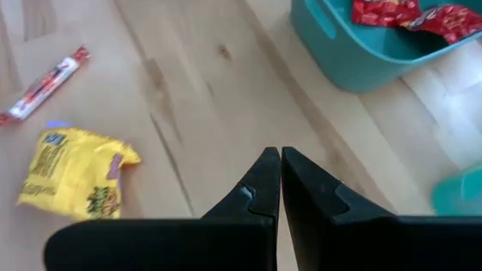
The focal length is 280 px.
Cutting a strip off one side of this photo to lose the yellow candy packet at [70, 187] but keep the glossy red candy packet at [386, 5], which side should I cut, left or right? left
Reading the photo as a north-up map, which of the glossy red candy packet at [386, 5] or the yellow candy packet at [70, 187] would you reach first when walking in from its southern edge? the yellow candy packet
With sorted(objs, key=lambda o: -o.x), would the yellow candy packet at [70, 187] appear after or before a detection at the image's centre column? after
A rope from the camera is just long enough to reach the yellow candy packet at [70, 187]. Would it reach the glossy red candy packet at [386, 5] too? no
